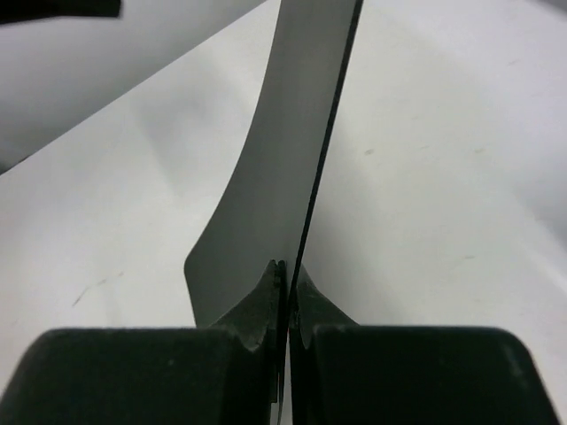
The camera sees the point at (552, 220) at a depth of eleven inches.
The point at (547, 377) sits nine inches from the camera.
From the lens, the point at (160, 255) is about fourteen inches away.
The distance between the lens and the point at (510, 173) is twelve inches.
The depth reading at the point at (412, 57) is fifteen inches.
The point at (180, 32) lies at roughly twenty-three inches from the camera.
